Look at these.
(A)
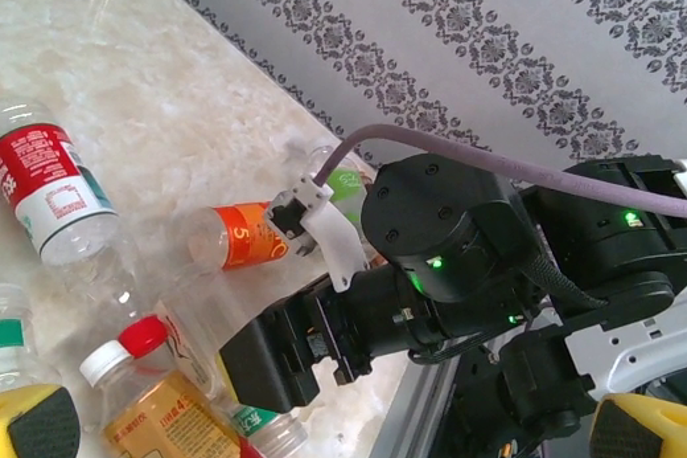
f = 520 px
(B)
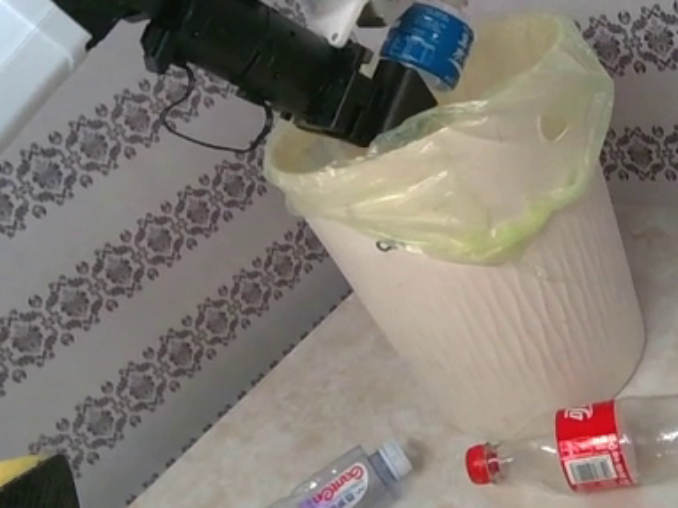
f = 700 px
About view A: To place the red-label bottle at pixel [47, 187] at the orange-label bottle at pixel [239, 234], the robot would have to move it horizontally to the right in the image.
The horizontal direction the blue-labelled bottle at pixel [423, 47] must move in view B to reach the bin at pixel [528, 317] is right.
